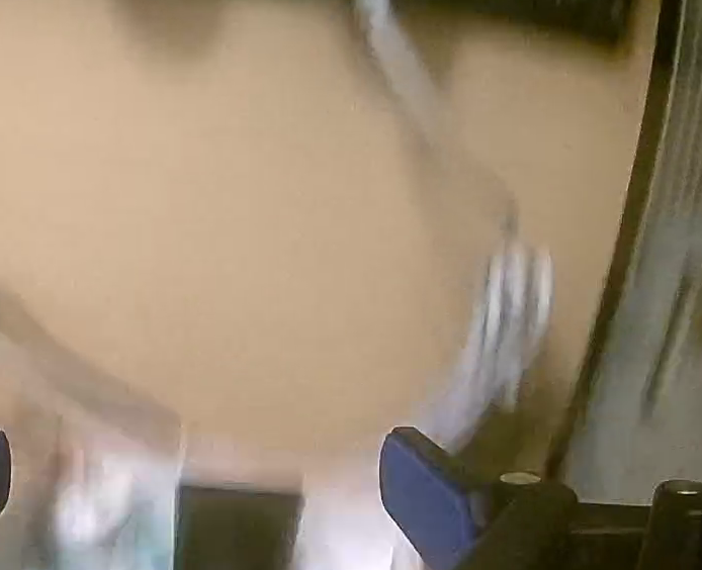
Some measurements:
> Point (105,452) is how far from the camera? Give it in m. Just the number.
0.388
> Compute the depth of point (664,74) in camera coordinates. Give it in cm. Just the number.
32.0
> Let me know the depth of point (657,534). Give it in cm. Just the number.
8.3
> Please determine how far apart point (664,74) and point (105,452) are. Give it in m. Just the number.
0.344
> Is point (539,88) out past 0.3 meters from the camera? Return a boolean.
true
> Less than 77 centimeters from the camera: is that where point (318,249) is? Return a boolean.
true
